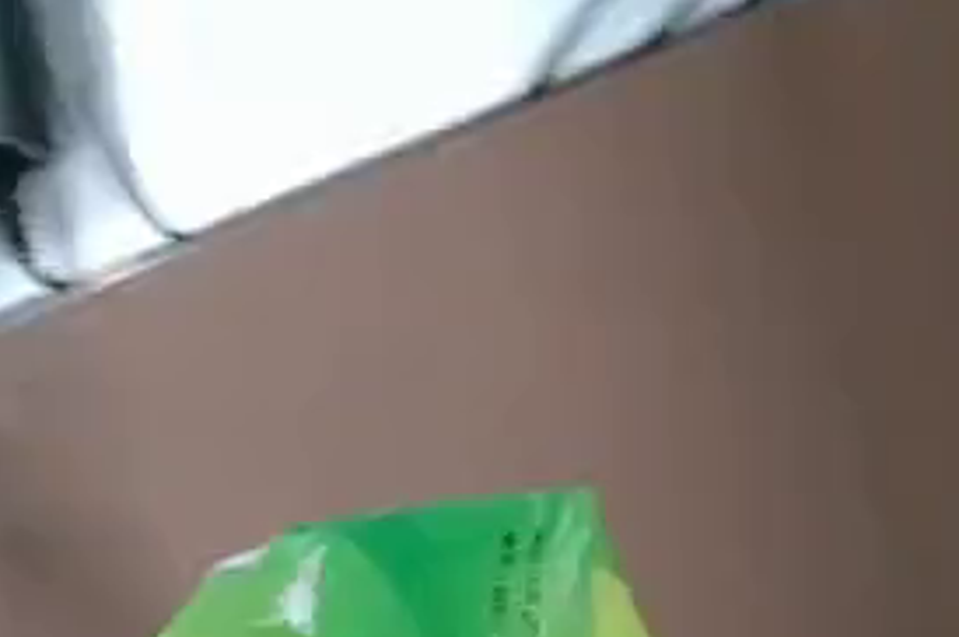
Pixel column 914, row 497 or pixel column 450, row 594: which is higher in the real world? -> Pixel column 450, row 594
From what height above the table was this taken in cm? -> 57.4 cm
